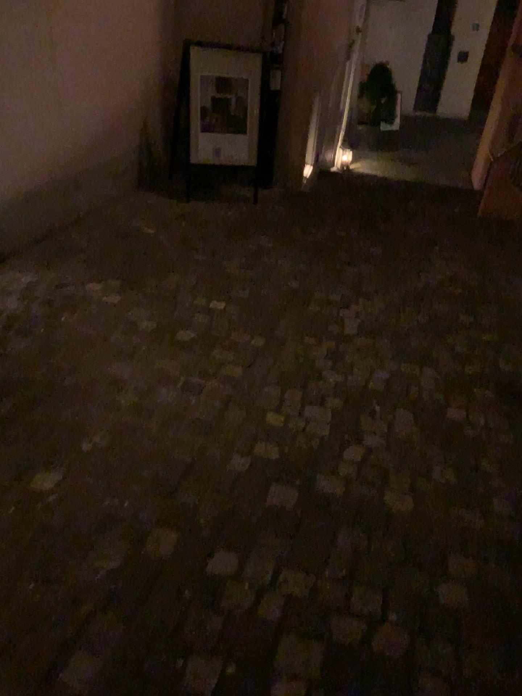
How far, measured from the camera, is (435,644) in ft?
4.66

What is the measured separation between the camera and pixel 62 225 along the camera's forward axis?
3.67 metres

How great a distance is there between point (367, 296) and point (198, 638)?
232cm

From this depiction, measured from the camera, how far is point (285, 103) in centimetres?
498

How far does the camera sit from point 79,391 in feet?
7.34

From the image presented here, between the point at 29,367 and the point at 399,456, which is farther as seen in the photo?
the point at 29,367

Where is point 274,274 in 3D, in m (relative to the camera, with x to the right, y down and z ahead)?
(0.09, -0.40, 3.49)

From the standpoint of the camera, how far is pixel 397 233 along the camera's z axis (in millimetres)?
4484

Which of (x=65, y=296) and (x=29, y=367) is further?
(x=65, y=296)

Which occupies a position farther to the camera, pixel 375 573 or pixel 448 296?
pixel 448 296

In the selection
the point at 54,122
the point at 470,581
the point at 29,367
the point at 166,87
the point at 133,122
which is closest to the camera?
the point at 470,581

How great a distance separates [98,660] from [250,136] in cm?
409

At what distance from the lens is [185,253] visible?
363cm

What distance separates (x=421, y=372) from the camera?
262 centimetres

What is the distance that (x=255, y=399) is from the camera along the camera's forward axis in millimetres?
2334

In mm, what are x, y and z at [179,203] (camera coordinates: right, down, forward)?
(-627, -1064, 4500)

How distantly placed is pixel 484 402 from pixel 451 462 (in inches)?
19.5

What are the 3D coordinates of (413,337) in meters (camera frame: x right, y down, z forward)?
(0.78, -0.02, 2.94)

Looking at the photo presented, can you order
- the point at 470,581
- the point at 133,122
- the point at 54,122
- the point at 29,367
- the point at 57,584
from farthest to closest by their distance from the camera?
1. the point at 133,122
2. the point at 54,122
3. the point at 29,367
4. the point at 470,581
5. the point at 57,584

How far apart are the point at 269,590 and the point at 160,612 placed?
0.29 meters

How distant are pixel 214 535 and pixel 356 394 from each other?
3.18 ft

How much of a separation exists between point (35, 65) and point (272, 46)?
222 centimetres

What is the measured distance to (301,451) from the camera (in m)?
2.06
